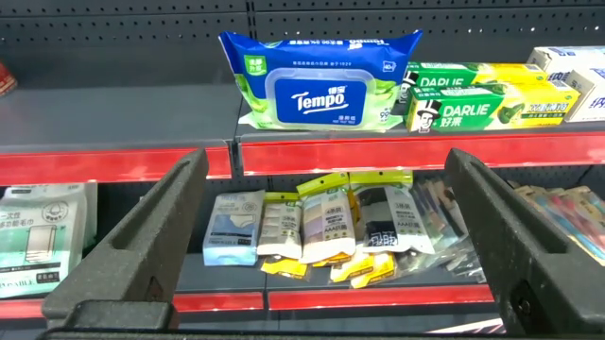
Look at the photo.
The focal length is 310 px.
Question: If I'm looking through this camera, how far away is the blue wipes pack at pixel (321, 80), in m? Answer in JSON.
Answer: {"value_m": 0.315}

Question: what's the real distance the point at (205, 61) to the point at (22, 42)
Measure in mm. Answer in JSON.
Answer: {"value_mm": 351}

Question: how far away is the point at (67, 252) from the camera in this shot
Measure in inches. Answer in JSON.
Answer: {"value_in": 26.2}

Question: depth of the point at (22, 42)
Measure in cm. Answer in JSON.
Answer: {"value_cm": 56.4}

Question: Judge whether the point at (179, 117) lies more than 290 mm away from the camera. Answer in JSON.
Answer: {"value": true}

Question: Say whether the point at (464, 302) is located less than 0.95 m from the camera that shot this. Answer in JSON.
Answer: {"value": true}

